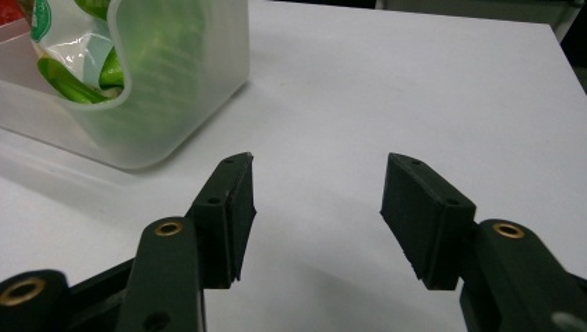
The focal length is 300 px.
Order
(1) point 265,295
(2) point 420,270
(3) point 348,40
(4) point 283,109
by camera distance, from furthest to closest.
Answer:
1. (3) point 348,40
2. (4) point 283,109
3. (1) point 265,295
4. (2) point 420,270

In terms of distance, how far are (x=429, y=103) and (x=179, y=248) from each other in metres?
0.21

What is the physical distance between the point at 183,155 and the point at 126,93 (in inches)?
2.28

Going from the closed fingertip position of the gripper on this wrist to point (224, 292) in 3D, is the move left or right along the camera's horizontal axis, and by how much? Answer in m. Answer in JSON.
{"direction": "left", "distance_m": 0.037}

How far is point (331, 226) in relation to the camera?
0.14 meters

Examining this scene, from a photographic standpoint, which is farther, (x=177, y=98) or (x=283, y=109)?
(x=283, y=109)

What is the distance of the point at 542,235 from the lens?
13.8cm

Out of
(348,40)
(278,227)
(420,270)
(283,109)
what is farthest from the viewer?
(348,40)

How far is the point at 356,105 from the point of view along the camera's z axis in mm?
217

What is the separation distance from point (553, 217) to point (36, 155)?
295mm

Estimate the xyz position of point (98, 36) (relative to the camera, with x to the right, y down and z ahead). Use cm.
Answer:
(-8.9, -6.0, 13.8)

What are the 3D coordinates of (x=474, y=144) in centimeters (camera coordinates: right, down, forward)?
(11.2, -1.3, 18.4)

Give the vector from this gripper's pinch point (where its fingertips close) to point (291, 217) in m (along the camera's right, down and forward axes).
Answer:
(-0.010, 0.019, 0.037)

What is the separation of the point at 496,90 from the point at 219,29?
20.5 centimetres

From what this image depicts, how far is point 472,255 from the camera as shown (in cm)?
7.0

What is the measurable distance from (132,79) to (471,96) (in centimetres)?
22.3

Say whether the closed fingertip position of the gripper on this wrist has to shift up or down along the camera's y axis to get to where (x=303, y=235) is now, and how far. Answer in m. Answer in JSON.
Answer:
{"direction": "down", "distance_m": 0.027}

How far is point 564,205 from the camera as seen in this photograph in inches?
5.89

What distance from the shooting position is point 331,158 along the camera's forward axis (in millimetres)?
179

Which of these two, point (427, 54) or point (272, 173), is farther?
point (427, 54)

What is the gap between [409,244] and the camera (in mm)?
86

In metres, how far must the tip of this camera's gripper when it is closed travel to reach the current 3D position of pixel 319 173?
0.06

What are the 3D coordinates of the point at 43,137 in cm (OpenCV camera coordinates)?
(-15.9, -1.8, 19.0)

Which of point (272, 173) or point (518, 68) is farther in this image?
point (518, 68)

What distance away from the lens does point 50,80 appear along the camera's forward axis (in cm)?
13.3

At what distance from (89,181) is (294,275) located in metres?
0.13

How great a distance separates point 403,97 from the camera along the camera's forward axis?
0.732 feet
